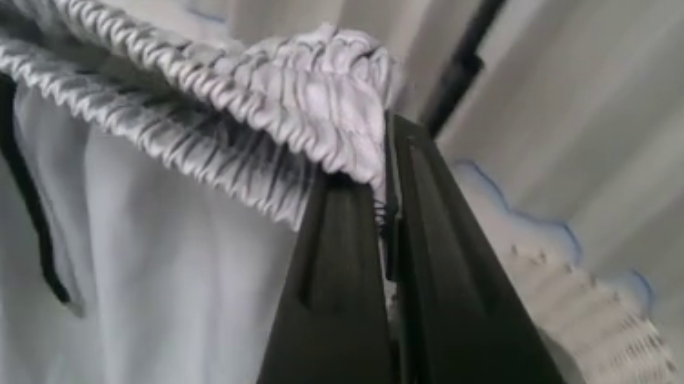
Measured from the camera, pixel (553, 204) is 1.395 meters away.
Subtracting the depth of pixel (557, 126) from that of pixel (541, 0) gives -0.201 meters.
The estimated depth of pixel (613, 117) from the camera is 1.164 meters.
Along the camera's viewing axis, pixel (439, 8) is 1.151 meters out.
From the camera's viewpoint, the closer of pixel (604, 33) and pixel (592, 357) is pixel (592, 357).
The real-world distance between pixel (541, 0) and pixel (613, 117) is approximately 0.291 meters.
